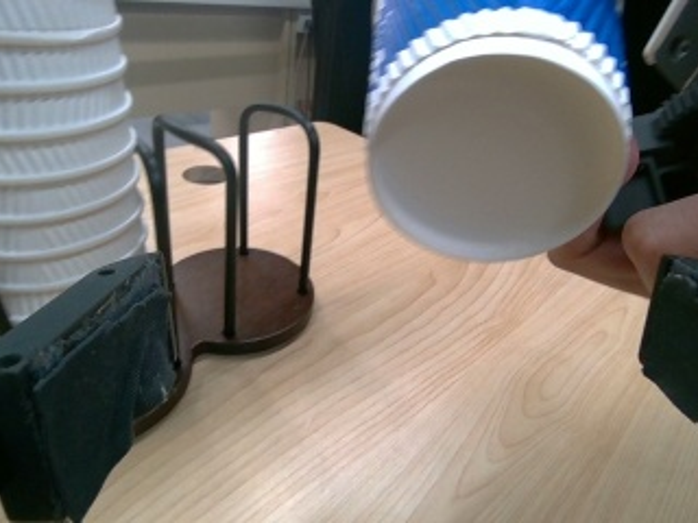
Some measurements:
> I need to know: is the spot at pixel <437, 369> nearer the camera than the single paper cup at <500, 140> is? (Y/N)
N
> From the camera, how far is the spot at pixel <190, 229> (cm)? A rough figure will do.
The spot at pixel <190, 229> sits 41 cm from the camera.
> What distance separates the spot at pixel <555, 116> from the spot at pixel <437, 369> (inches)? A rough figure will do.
The Euclidean distance from the spot at pixel <555, 116> to the spot at pixel <437, 369> measures 9 in.
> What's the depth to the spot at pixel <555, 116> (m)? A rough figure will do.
Seen from the camera, the spot at pixel <555, 116> lies at a depth of 0.10 m.
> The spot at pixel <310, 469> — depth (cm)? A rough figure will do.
The range from the camera to the spot at pixel <310, 469> is 23 cm.
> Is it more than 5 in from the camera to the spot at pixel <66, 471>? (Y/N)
N
